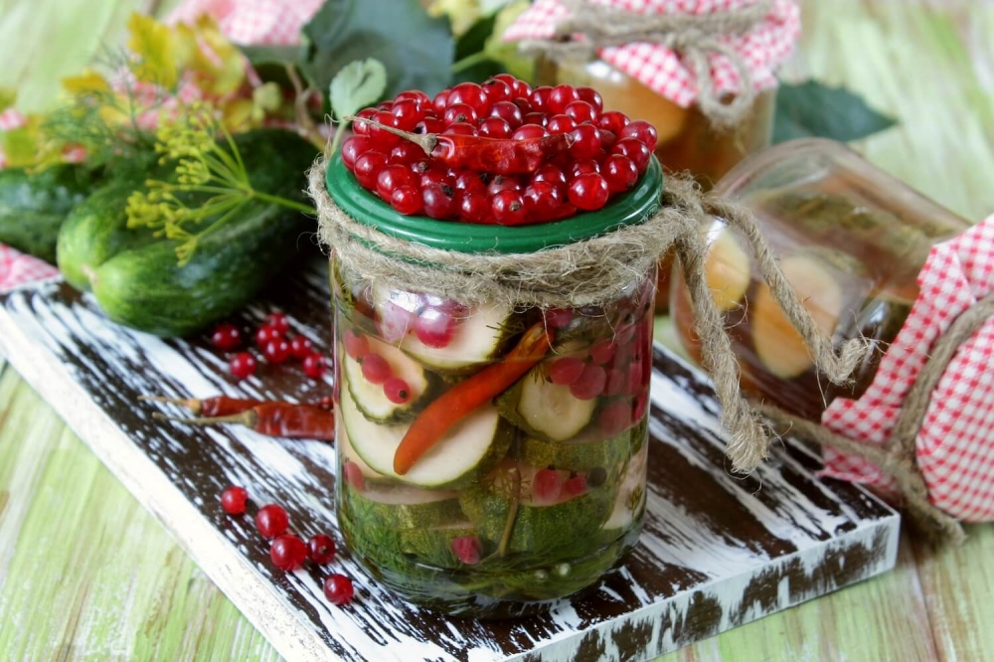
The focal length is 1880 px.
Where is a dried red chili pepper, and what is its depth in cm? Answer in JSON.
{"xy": [484, 150], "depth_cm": 46.0}
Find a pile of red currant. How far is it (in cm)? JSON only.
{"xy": [500, 118], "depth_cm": 48.1}
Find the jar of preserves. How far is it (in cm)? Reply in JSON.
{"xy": [497, 420], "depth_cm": 47.4}
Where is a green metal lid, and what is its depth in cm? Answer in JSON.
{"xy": [485, 233], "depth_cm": 45.6}
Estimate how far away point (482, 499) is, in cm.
48.5
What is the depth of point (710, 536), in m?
0.552
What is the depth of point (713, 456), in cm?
59.3
